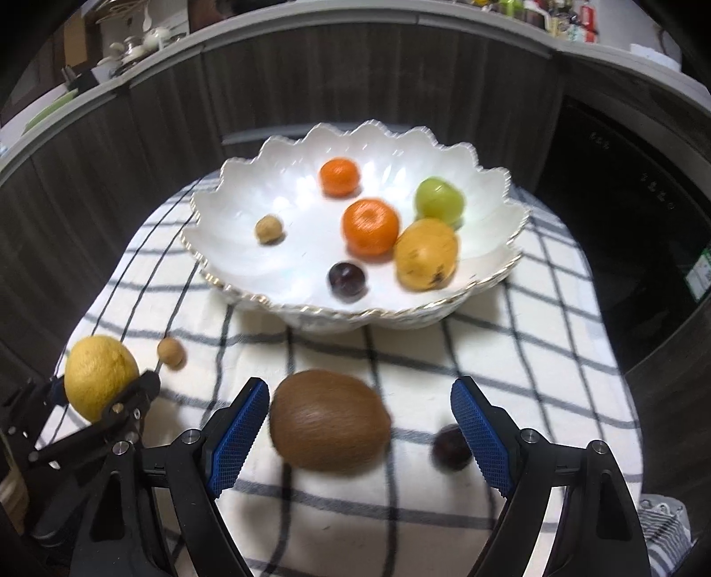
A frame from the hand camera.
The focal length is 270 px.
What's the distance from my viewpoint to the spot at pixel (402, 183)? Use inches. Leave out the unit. 11.4
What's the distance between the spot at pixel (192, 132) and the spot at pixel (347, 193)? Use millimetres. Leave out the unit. 791
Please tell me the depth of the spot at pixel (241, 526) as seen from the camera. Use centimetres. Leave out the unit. 11.1
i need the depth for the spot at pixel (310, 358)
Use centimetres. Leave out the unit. 18.5
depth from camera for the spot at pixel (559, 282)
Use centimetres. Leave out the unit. 22.3
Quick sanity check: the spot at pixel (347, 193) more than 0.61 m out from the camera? Nope.
